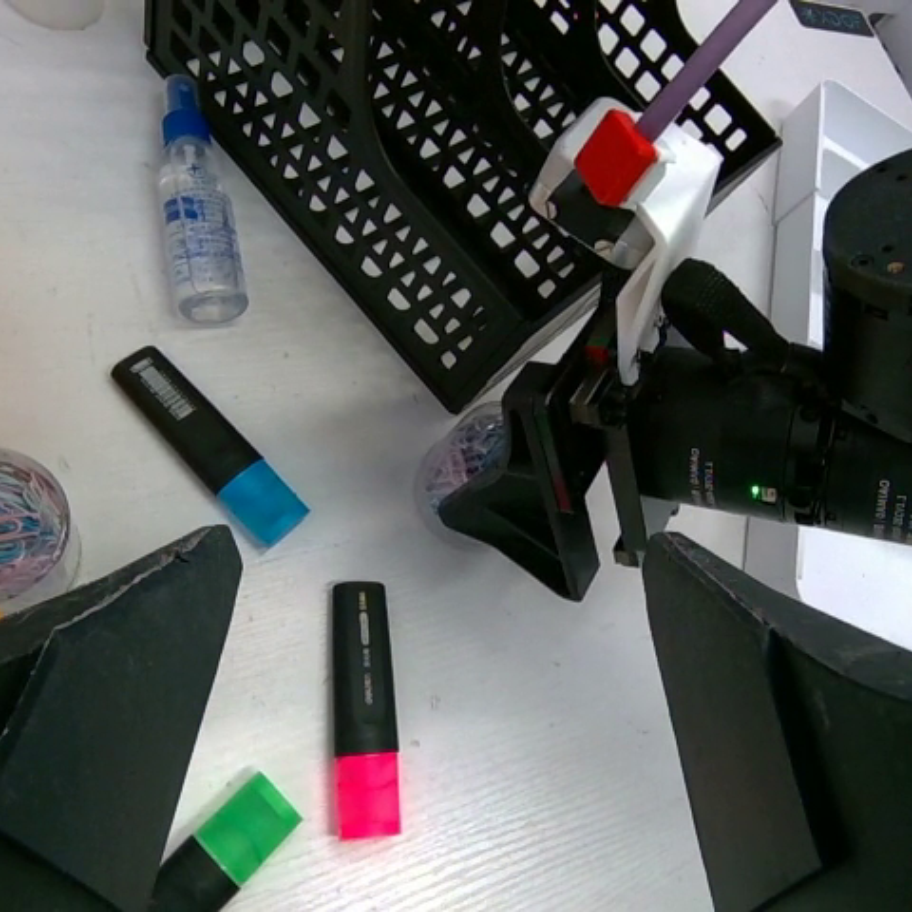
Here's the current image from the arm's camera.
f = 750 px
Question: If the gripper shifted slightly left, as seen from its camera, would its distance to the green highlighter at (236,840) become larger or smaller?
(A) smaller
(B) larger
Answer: (A) smaller

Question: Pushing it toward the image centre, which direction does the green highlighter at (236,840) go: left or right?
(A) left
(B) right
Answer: (B) right

